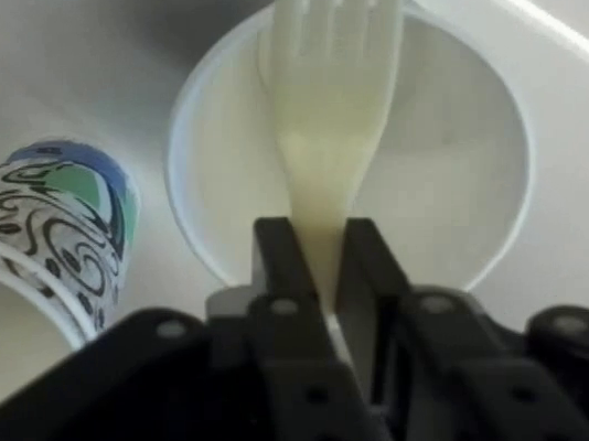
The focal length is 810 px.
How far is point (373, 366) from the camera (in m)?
0.139
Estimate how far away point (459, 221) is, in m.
0.202
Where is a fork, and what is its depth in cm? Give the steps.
Pixel: (332, 44)
Endpoints: (268, 91), (388, 109)
Size in the image = √((388 - 268)² + (109 - 91)²) = 121 px
True size ≈ 2.4 cm
Distance = focal length × true size / size in the image = 810 × 2.4 / 121 = 16.1 cm
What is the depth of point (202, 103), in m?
0.200
